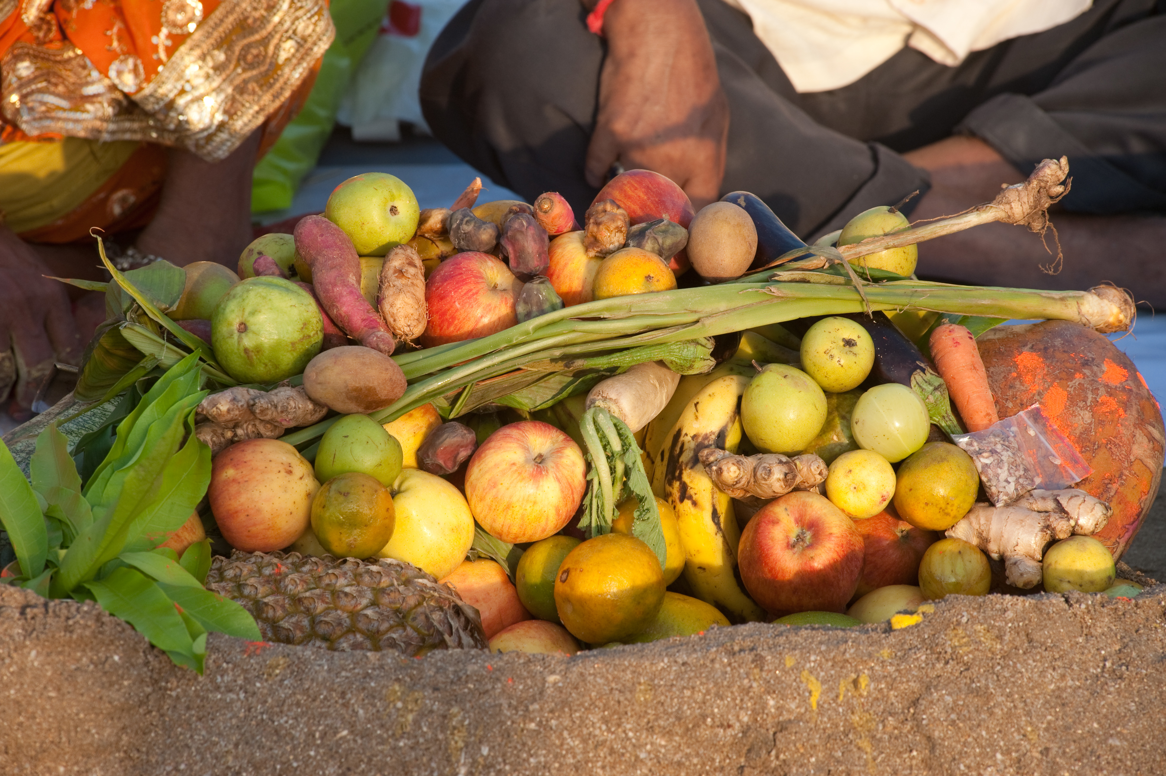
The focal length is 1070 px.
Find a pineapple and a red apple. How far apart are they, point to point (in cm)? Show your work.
Pineapple: pixel (346, 602), depth ≈ 59.3 cm
Red apple: pixel (800, 556), depth ≈ 63.6 cm
Gap in the image plane ≈ 26.0 cm
Depth gap = 63.6 - 59.3 = 4.3 cm
Total distance = √(gap in the image plane² + depth gap²) = √(26.0² + 4.3²) = 26.4 cm
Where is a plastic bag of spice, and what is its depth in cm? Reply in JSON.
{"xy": [1023, 456], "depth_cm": 68.8}
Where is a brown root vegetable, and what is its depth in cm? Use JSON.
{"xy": [341, 281], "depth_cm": 67.4}
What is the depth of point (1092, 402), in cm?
71.3
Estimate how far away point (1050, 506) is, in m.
0.663
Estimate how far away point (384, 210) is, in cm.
72.3
